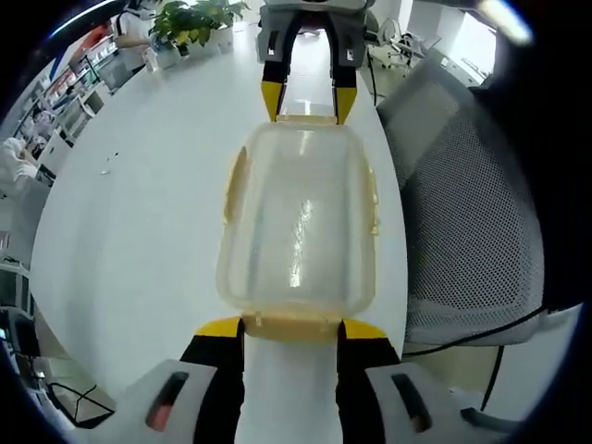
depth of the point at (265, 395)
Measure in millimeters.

It's roughly 162 millimeters from the lens.

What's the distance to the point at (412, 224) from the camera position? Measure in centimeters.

Around 25.7 centimeters.

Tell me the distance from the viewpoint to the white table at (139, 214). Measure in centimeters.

It's roughly 24.3 centimeters from the lens.

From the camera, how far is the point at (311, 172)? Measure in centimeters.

18.9 centimeters or so.

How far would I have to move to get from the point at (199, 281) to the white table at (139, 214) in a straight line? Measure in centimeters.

16.5 centimeters

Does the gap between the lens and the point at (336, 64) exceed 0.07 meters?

Yes

